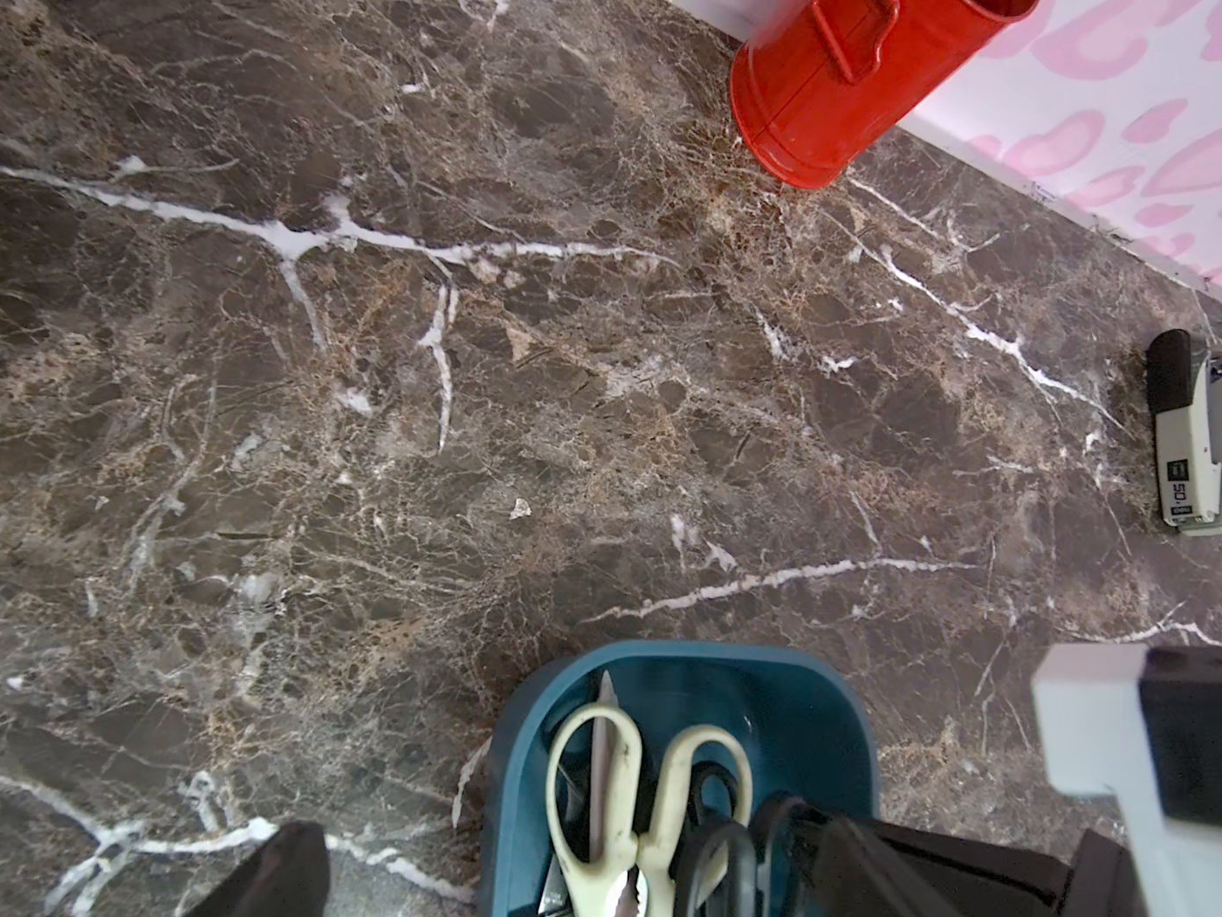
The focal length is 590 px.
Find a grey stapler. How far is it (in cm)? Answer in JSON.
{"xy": [1197, 376], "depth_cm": 45.7}
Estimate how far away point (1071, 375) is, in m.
0.443
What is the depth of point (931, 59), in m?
0.270
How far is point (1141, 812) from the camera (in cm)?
13.3
